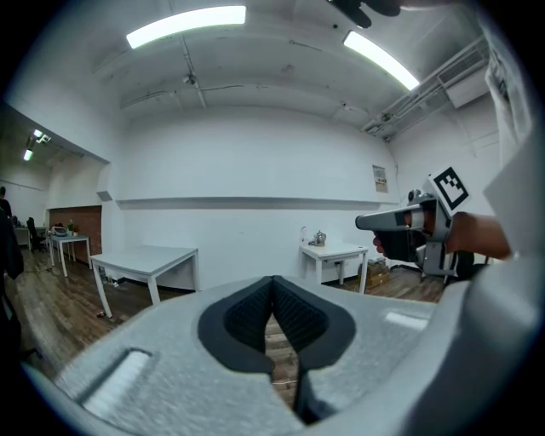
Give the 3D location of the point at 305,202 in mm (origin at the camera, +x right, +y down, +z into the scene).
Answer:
(528, -210, 2004)

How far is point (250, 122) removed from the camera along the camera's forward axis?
1785 millimetres

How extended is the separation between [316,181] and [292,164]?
451 mm

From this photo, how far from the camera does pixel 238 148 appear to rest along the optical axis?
5.703 ft

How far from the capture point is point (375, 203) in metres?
2.176

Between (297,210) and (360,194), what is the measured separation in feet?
4.039

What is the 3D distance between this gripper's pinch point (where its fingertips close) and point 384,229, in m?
0.167

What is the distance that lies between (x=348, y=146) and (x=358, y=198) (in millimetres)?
1031

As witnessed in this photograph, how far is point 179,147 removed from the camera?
1595 mm

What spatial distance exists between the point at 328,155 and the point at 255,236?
179.4 centimetres

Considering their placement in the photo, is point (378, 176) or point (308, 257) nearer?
point (308, 257)

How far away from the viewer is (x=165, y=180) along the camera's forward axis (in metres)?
1.550

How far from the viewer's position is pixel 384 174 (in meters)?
2.183

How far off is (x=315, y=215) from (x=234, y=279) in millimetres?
1612

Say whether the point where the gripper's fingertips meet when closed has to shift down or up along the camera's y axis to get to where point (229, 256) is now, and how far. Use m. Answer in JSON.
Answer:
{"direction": "down", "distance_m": 0.558}

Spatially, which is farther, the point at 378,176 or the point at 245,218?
the point at 378,176

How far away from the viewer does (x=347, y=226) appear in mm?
2099

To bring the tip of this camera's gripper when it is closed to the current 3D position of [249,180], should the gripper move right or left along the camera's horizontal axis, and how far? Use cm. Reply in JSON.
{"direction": "left", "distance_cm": 31.8}

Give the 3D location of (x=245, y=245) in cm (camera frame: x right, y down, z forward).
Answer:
(-38.8, 44.5, 183.2)

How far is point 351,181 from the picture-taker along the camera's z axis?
6.593ft

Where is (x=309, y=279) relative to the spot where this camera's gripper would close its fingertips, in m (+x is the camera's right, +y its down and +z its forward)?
(0.608, 1.011, 1.834)

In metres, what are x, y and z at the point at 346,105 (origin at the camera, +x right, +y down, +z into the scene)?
(1.239, -1.850, 1.575)

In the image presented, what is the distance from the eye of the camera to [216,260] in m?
1.762

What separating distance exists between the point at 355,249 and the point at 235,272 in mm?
1719
